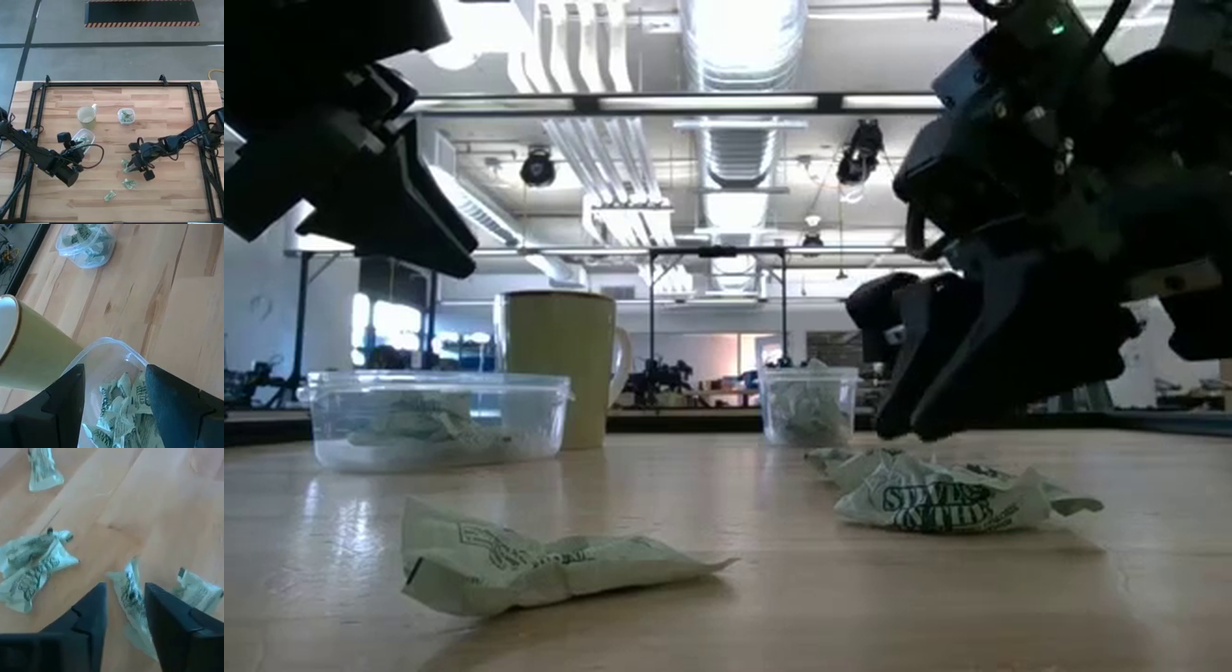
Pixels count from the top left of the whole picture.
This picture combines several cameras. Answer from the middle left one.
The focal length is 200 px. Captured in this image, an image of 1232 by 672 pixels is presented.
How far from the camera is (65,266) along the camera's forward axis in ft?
1.275

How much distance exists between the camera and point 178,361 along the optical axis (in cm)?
21.0

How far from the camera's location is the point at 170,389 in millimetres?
78

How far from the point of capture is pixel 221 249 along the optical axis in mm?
236

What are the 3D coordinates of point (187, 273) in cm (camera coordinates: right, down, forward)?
(8.8, -7.3, 24.6)

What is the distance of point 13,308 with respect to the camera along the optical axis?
194mm

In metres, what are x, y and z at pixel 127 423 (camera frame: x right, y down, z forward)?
(0.013, 0.074, 0.171)

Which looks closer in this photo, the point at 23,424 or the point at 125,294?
the point at 23,424

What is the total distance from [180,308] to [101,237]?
0.161 m

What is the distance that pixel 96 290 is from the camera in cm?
31.6

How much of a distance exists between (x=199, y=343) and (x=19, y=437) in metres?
0.201

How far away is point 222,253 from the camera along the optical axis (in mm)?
233

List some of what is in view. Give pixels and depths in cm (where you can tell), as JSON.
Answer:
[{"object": "smaller clear plastic tub", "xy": [82, 242]}, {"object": "clear plastic shallow bin", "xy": [110, 351]}, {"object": "pale yellowish paper cup", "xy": [9, 351], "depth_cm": 16.8}]

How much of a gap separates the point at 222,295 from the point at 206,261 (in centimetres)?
5.2

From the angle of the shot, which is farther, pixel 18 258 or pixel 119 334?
pixel 18 258

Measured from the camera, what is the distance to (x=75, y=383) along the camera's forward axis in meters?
0.080

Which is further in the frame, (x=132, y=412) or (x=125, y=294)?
(x=125, y=294)

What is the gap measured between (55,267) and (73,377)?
373mm
